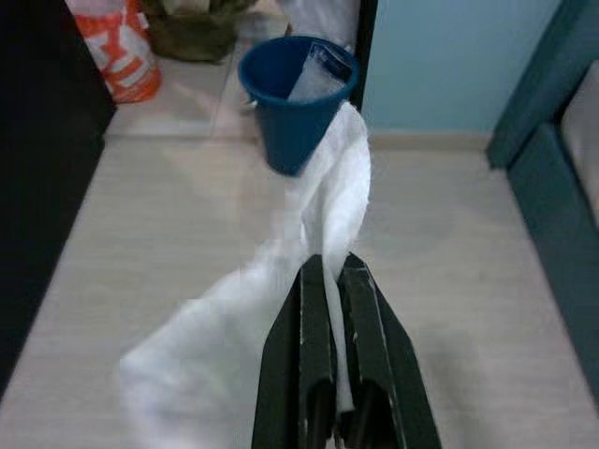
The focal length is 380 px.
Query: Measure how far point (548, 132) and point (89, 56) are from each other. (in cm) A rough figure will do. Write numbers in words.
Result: one hundred twenty-nine centimetres
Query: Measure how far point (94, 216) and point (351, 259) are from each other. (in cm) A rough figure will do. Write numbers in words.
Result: one hundred ten centimetres
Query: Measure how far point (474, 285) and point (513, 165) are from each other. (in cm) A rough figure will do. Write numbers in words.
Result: forty centimetres
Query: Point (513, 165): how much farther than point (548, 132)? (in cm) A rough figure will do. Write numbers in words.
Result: fifteen centimetres
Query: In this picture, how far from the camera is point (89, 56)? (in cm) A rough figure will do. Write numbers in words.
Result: one hundred thirteen centimetres
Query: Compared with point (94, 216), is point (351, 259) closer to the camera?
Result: yep
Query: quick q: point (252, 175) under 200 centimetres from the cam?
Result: yep
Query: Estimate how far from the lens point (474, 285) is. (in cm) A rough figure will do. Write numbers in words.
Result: ninety-one centimetres
